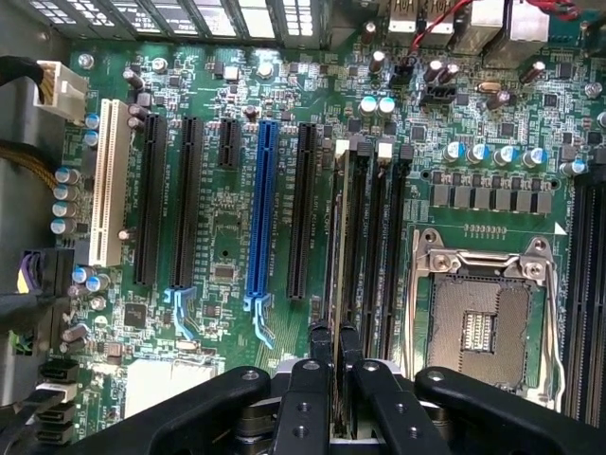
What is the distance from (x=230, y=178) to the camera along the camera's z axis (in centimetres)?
20.2

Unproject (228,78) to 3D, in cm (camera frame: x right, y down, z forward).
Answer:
(-4.0, -8.3, 20.0)

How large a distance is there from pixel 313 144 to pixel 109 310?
14.4 cm

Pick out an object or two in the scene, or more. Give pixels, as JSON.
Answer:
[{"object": "ram", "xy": [338, 237]}]

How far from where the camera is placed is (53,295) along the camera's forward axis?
191mm

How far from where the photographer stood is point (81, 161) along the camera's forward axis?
0.20 m

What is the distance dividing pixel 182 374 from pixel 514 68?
0.778 feet

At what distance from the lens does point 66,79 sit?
188mm

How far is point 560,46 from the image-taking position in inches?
7.58

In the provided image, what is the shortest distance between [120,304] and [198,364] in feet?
0.18

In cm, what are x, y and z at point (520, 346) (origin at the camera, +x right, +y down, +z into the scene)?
(11.3, 5.9, 19.1)

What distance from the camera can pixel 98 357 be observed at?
8.07 inches

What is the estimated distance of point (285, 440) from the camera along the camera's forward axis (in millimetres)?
73

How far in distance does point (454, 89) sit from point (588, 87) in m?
0.07

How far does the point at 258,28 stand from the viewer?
0.612 feet
